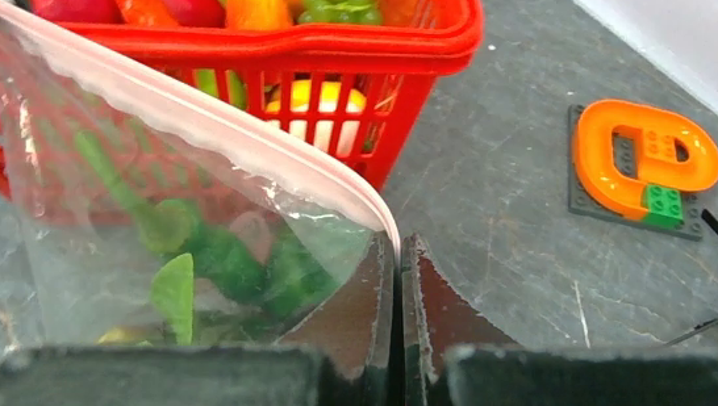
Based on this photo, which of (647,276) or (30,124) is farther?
(647,276)

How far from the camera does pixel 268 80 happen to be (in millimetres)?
310

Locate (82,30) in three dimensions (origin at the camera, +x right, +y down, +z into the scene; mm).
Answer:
(-114, -71, 241)

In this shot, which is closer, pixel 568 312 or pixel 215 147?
pixel 215 147

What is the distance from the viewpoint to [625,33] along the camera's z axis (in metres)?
0.640

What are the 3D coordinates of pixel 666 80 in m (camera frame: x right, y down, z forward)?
(0.348, -0.138, 0.609)

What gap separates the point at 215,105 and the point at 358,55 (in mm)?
132

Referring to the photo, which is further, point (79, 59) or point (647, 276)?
point (647, 276)

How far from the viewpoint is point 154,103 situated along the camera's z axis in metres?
0.153

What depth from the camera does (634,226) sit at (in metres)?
0.504

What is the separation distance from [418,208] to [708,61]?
1.268 feet

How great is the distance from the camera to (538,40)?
62.1 centimetres

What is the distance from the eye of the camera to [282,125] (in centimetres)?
32.8

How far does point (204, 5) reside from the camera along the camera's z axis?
0.447 m

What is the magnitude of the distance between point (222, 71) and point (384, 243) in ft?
0.610

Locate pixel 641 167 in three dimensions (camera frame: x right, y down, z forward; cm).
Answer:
(26.4, -3.3, 50.9)

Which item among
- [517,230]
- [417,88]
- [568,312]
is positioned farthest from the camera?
[517,230]

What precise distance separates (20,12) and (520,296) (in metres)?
0.397

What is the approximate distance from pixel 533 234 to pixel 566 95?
0.180 meters

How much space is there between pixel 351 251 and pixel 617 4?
63.9cm

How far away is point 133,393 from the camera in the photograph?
0.034 metres

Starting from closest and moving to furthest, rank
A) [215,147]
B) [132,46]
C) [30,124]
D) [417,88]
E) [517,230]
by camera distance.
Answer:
[215,147] < [30,124] < [132,46] < [417,88] < [517,230]

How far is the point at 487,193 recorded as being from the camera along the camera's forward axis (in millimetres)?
508
